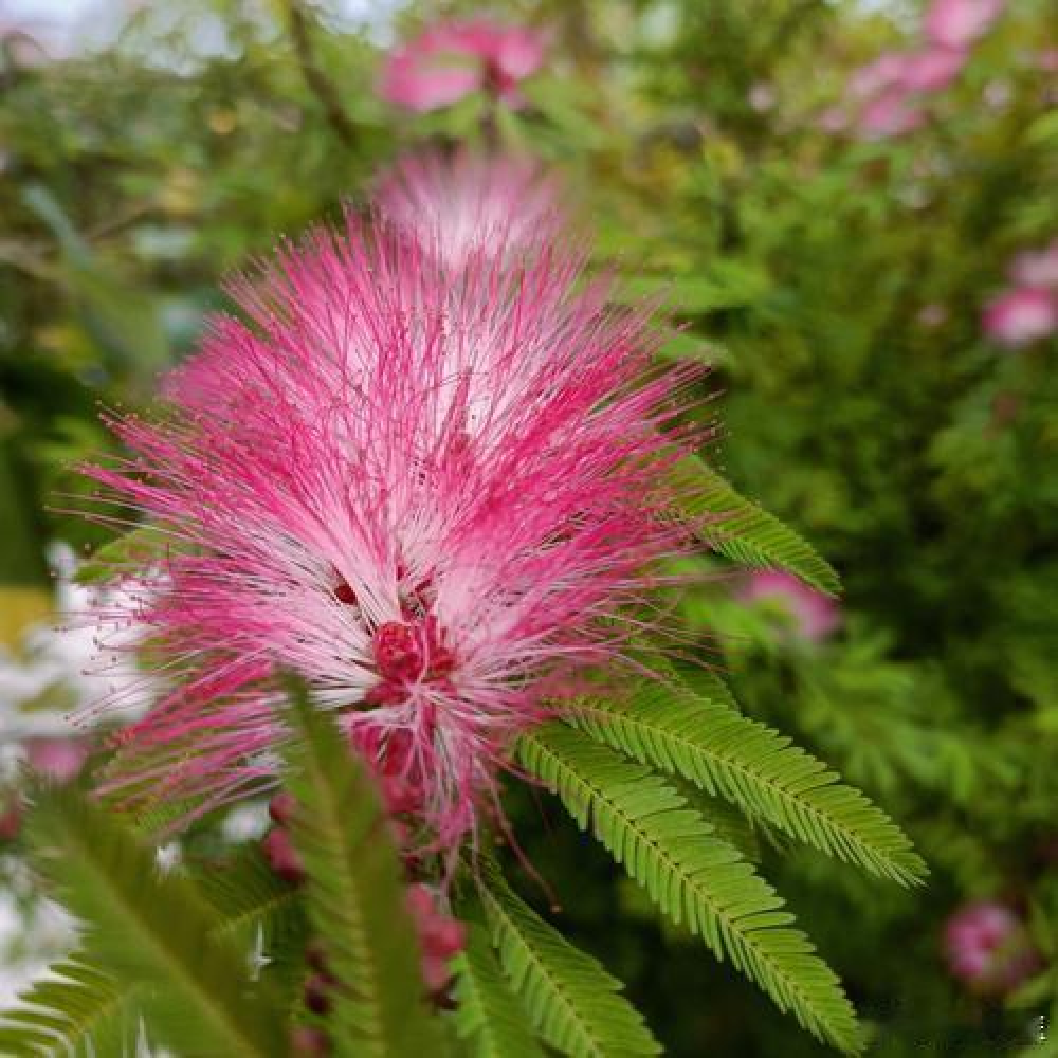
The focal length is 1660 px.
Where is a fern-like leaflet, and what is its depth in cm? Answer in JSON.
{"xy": [748, 771], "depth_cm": 16.9}
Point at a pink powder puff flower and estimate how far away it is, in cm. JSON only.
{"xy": [396, 517], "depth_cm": 18.1}
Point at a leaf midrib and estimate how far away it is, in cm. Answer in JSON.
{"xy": [758, 779], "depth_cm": 16.8}
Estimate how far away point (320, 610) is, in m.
0.18
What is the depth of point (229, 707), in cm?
17.3
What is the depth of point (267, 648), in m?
0.18
